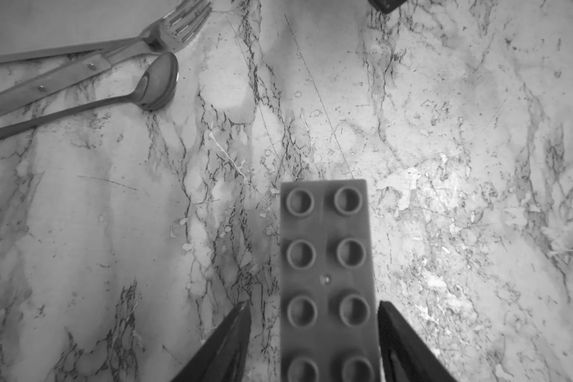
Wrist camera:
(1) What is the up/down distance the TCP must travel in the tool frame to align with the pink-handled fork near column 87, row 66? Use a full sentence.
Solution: To bring the jaws onto the pink-handled fork near column 87, row 66 vertically in the wrist view, the gripper should travel 8.7 centimeters up.
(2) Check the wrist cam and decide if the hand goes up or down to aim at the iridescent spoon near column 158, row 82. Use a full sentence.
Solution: Going by the hand-eye camera, the hand must shift toward the iridescent spoon near column 158, row 82 up.
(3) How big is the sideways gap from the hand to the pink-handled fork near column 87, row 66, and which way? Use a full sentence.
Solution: Measured left/right from the fingertips, the pink-handled fork near column 87, row 66 sits 18.3 centimeters left.
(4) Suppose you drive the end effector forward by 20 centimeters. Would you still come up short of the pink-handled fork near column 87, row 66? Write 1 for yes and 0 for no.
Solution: 0
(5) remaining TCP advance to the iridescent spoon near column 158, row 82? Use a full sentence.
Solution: In the gripper's forward direction, the gap from the tips to the iridescent spoon near column 158, row 82 measures 12.4 centimeters.
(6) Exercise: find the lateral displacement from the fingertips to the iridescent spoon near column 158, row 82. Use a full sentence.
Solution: Compared with the fingertips, the iridescent spoon near column 158, row 82 sits off to the side by 11.6 centimeters left.
